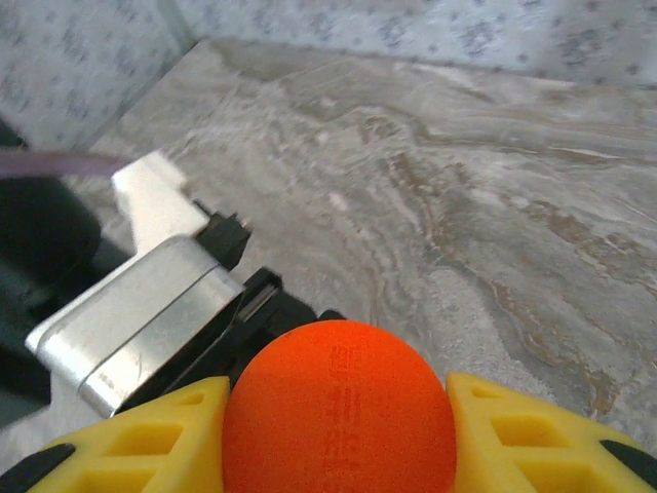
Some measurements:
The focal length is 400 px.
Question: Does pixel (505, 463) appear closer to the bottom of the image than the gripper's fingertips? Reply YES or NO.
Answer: YES.

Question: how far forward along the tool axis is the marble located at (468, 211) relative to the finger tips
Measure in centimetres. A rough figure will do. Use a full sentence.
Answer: The fingertips would come level with the marble located at (468, 211) after a forward move of 31 centimetres.

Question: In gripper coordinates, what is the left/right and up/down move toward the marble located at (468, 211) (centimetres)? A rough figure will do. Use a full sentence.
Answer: Aligning the claw with the marble located at (468, 211) in gripper coordinates takes 14 centimetres right and 7 centimetres down.

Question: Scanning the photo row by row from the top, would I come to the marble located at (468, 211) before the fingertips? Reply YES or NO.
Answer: YES.

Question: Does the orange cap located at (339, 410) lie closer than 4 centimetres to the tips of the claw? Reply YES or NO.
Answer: YES.

